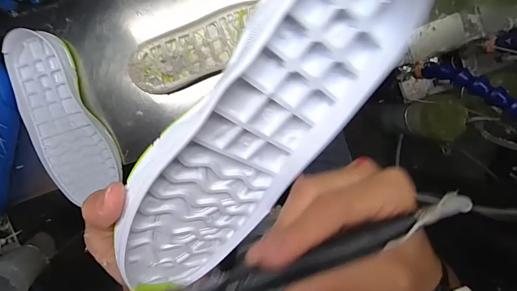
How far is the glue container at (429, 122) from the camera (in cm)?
52.9
